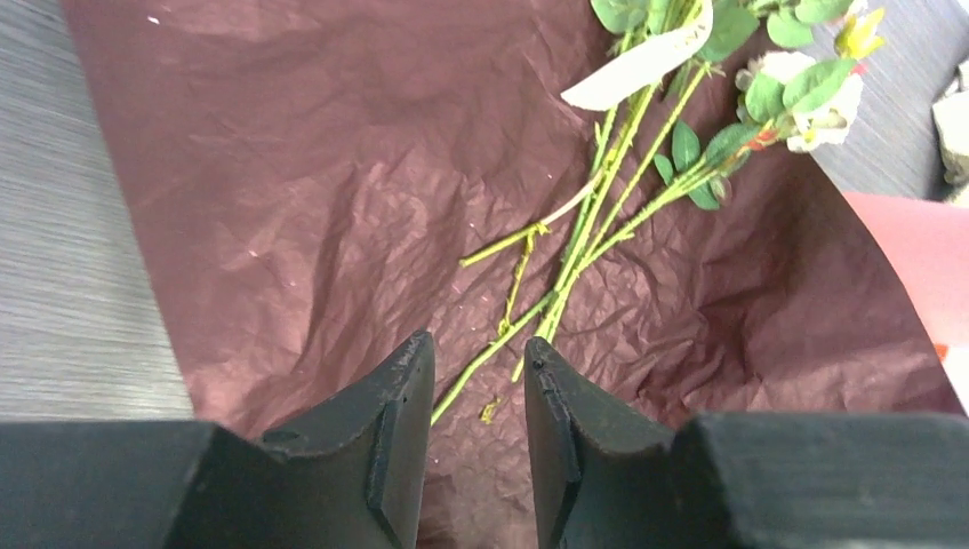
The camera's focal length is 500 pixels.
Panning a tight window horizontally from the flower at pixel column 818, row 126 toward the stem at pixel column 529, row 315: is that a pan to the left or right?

left

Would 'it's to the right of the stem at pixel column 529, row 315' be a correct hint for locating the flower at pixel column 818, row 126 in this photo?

yes

